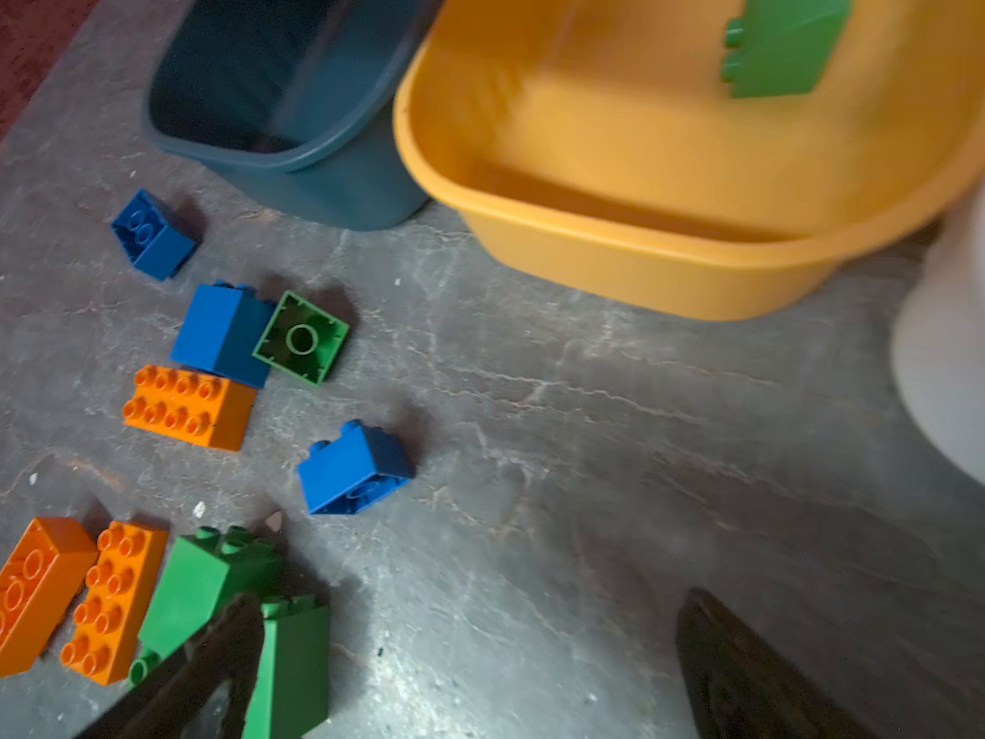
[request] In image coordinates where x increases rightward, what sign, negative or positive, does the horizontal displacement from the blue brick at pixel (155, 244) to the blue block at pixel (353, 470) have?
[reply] positive
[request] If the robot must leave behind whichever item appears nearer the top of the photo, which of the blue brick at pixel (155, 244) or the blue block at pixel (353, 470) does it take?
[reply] the blue block
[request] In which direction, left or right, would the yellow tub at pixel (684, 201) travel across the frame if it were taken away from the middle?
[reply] right
